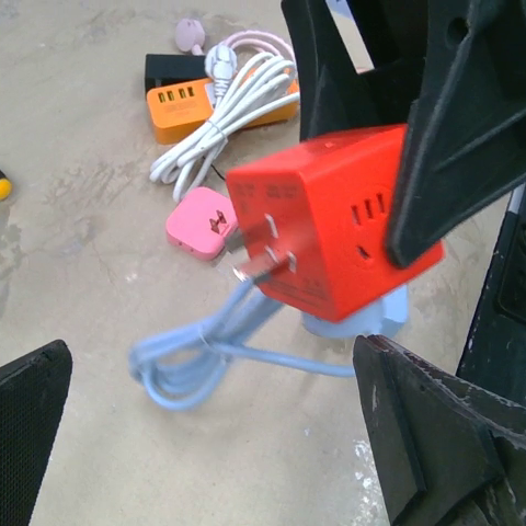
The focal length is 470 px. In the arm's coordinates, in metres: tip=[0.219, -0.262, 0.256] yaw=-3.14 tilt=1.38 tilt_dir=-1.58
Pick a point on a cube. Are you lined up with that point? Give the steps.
Cube: pixel (332, 214)
Going straight down, the gripper lands at: (206, 463)
Offset right in the picture: about 0.035 m
Offset up in the picture: about 0.040 m
Picture right, in the arm's axes = (cos(yaw), sin(yaw)) = (cos(-3.14), sin(-3.14)) = (-1.000, -0.002)
Picture up, in the arm's axes = (-sin(yaw), cos(yaw)) = (0.002, -1.000)
Move = offset right * picture right + offset up * picture up = 0.035 * (-1.000, -0.002) + 0.040 * (0.002, -1.000) = (-0.035, -0.040) m
Target = tip + move = (0.219, -0.262) + (-0.035, -0.040) = (0.184, -0.302) m
Distance to move = sqrt((-0.035)^2 + (-0.040)^2) = 0.053 m
Lined up (within 0.02 m)? 0.053 >= 0.02, so no
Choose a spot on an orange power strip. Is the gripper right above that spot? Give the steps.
Orange power strip: pixel (195, 103)
Going straight down, the gripper lands at: (206, 463)
Offset right in the picture: about -0.027 m
Offset up in the picture: about 0.336 m
Picture right, in the arm's axes = (cos(yaw), sin(yaw)) = (cos(-3.14), sin(-3.14)) = (-1.000, -0.002)
Picture up, in the arm's axes = (-sin(yaw), cos(yaw)) = (0.002, -1.000)
Move = offset right * picture right + offset up * picture up = -0.027 * (-1.000, -0.002) + 0.336 * (0.002, -1.000) = (0.028, -0.336) m
Target = tip + move = (0.219, -0.262) + (0.028, -0.336) = (0.247, -0.598) m
Distance to move = sqrt(0.028^2 + (-0.336)^2) = 0.337 m
Lined up (within 0.02 m)? 0.337 >= 0.02, so no
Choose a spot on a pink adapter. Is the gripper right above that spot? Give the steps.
Pink adapter: pixel (203, 219)
Going straight down, the gripper lands at: (206, 463)
Offset right in the picture: about -0.013 m
Offset up in the picture: about 0.208 m
Picture right, in the arm's axes = (cos(yaw), sin(yaw)) = (cos(-3.14), sin(-3.14)) = (-1.000, -0.002)
Picture up, in the arm's axes = (-sin(yaw), cos(yaw)) = (0.002, -1.000)
Move = offset right * picture right + offset up * picture up = -0.013 * (-1.000, -0.002) + 0.208 * (0.002, -1.000) = (0.013, -0.208) m
Target = tip + move = (0.219, -0.262) + (0.013, -0.208) = (0.232, -0.470) m
Distance to move = sqrt(0.013^2 + (-0.208)^2) = 0.208 m
Lined up (within 0.02 m)? 0.208 >= 0.02, so no
